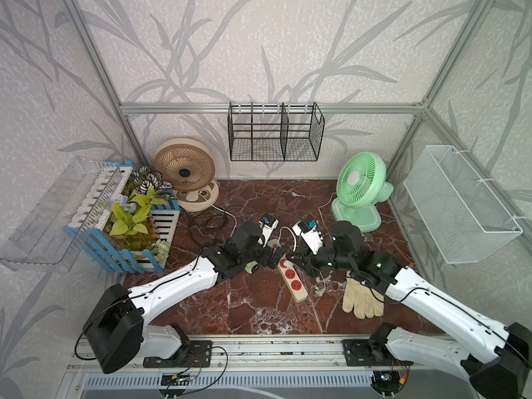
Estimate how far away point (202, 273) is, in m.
0.535
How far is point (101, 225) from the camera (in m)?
0.728
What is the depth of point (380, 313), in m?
0.815
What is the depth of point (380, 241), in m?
1.010
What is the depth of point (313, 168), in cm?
123.7
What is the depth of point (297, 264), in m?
0.683
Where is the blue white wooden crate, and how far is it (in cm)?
(121, 226), 74.6 cm
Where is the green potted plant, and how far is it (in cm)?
(129, 213), 81.7 cm
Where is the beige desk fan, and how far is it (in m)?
(186, 165), 0.936 m
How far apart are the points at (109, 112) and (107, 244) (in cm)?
51.1
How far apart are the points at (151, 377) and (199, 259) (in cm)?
44.7
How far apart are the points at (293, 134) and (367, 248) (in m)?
0.659
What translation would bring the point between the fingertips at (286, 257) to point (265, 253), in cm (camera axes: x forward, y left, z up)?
-0.2, 6.2, 1.0
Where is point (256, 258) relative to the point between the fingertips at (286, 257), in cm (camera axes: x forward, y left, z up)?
-1.8, 8.8, 0.0
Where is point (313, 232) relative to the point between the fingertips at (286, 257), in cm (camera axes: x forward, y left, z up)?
-7.7, -6.1, 8.3
